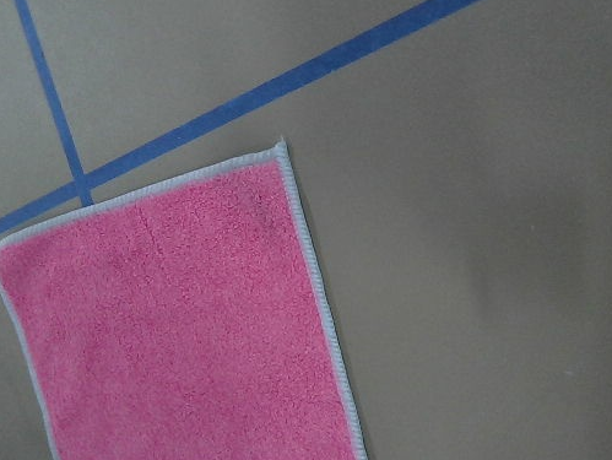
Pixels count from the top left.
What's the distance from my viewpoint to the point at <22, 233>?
Somewhere near 0.391 meters.
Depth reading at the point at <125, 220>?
About 0.345 meters from the camera.
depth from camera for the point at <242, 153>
Close to 0.300 meters.
